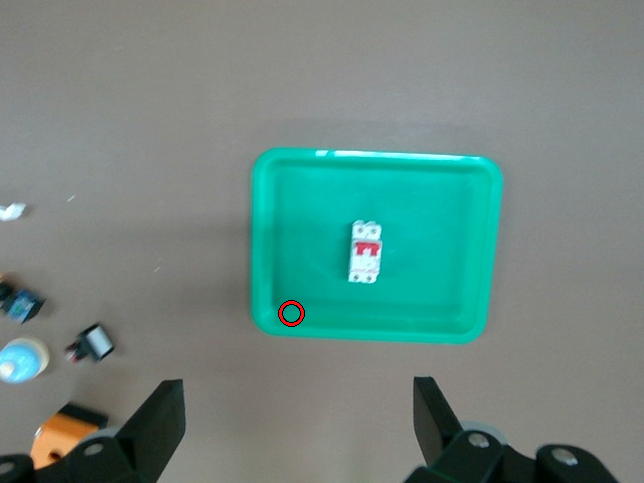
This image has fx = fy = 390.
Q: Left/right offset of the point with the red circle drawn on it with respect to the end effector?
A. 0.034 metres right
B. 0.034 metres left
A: B
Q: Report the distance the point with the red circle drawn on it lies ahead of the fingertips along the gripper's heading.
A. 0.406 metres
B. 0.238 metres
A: A
